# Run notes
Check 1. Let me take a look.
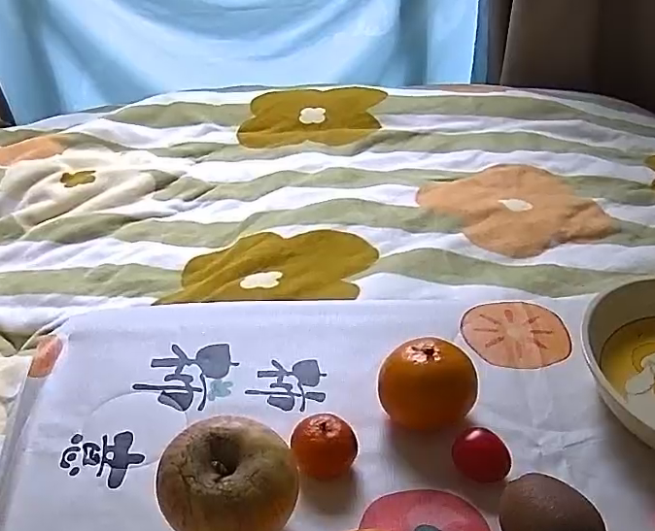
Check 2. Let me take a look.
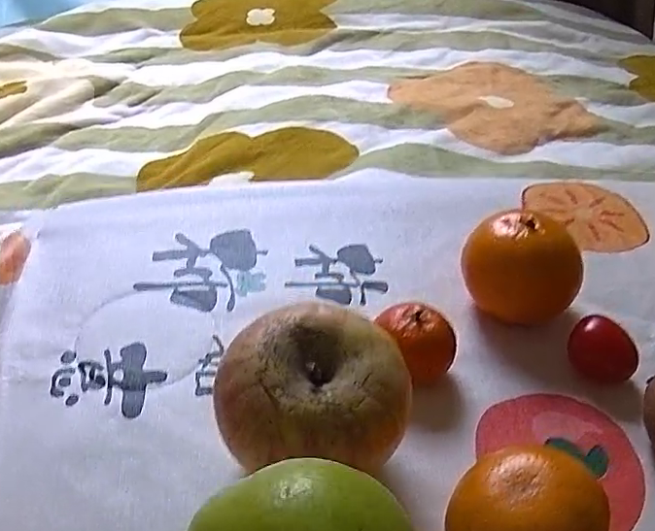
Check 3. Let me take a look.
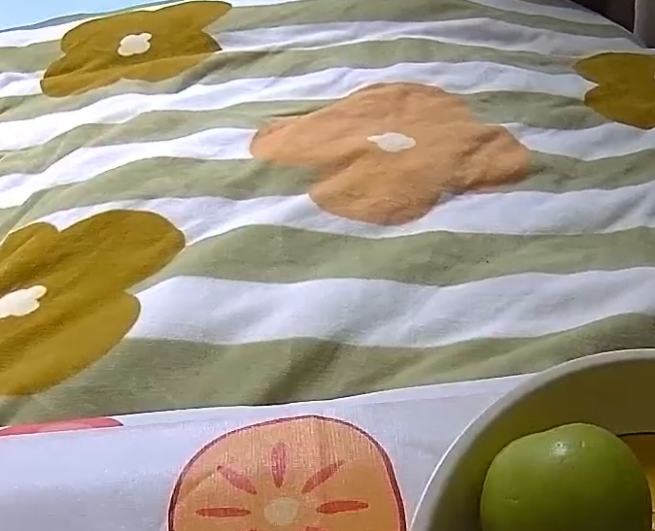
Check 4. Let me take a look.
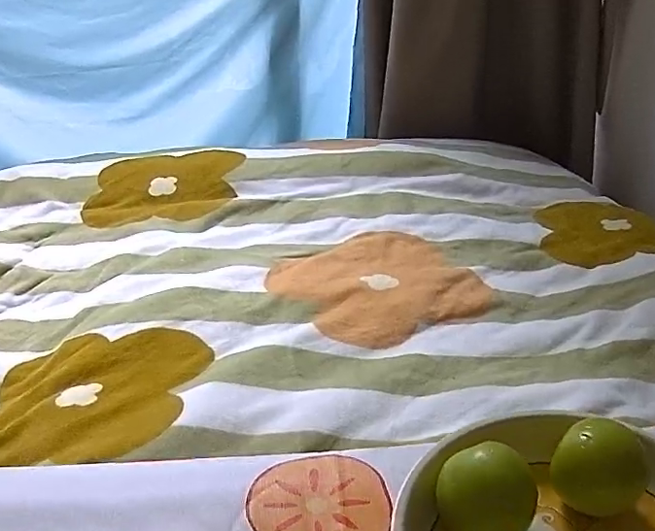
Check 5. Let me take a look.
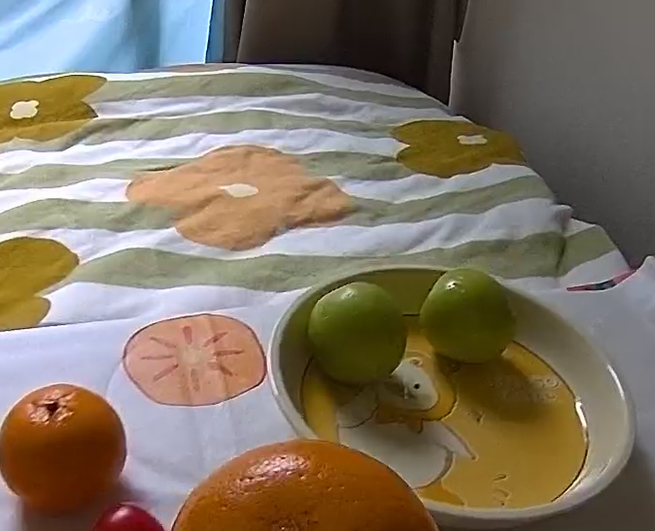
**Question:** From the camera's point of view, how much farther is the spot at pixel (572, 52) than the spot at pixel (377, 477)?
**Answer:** 1105 mm

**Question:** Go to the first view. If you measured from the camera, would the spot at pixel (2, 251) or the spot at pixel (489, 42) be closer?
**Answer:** the spot at pixel (2, 251)

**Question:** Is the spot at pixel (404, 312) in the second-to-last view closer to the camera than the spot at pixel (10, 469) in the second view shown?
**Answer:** no

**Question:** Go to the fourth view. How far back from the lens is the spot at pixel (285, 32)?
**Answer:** 1585 mm

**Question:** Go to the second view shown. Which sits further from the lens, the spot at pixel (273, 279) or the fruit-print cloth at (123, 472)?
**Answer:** the spot at pixel (273, 279)

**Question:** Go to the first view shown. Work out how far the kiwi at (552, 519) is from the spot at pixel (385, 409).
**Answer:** 128 mm

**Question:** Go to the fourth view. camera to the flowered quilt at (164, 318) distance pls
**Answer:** 881 mm

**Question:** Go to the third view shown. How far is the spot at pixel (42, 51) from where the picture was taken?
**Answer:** 1036 mm

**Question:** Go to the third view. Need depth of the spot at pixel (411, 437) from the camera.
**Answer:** 263 mm

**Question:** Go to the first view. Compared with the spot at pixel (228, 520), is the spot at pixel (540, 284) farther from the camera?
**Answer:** yes

